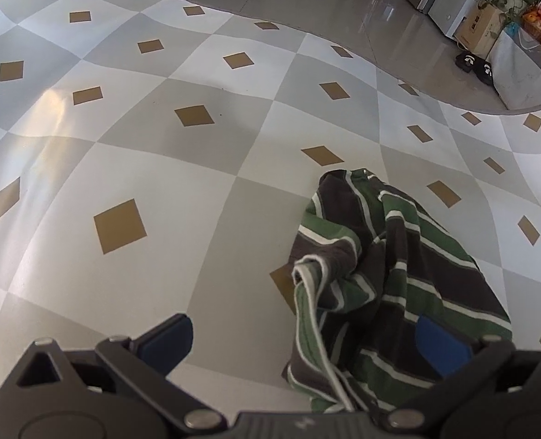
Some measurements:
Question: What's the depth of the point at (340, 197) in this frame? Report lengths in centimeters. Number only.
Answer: 32.5

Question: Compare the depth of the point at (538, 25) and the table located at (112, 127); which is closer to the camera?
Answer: table located at (112, 127)

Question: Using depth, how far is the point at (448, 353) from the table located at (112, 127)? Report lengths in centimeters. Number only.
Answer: 40.5

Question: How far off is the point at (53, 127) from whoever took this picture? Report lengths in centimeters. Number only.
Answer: 36.6

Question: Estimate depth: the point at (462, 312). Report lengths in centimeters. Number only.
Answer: 26.1

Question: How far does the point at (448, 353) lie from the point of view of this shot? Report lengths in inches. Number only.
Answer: 3.7

